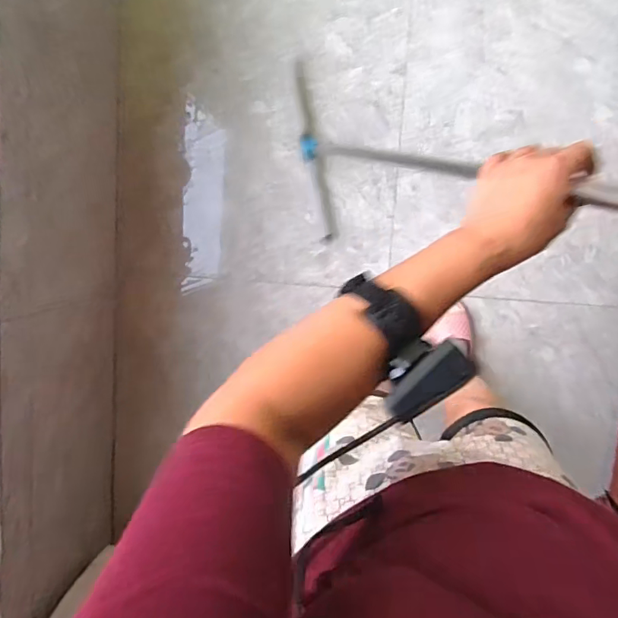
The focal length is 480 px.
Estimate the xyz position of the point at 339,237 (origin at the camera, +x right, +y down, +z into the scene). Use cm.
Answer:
(8.0, -19.4, 125.9)

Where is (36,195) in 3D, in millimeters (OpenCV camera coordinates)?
(-563, -237, 948)

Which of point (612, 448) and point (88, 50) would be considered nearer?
point (88, 50)

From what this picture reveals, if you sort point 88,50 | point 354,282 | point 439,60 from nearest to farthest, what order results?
point 354,282 → point 88,50 → point 439,60

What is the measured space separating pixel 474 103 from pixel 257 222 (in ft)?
2.070

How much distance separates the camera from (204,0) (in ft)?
3.837

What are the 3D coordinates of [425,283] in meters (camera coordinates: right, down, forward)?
(0.084, -0.020, 0.348)

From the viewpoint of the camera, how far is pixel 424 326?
353 millimetres

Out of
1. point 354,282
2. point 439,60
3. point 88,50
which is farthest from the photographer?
point 439,60

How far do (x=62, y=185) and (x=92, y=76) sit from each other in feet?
0.956

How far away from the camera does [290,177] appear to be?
4.053 ft

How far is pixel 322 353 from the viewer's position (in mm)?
322

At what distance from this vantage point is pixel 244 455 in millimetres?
270

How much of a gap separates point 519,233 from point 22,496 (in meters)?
1.084

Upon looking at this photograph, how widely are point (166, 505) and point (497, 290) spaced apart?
118.7 centimetres

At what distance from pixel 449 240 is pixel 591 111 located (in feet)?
3.590

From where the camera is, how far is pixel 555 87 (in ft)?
3.864

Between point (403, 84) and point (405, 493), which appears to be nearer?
point (405, 493)

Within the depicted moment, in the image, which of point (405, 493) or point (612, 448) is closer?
point (405, 493)

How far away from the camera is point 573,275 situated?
4.109ft

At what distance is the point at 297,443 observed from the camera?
316 mm

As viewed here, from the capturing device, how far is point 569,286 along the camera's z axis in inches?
49.60

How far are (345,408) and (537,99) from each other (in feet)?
3.850
